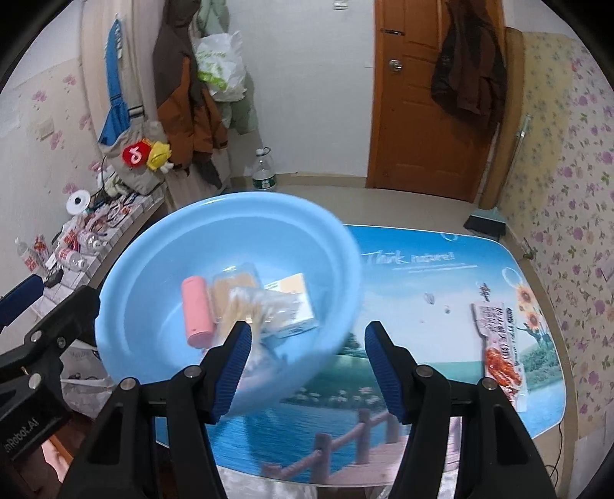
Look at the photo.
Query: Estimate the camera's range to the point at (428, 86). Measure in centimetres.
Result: The camera is 98.7cm from the point at (428, 86).
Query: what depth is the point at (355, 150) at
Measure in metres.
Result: About 1.419m.
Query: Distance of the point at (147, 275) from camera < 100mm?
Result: No
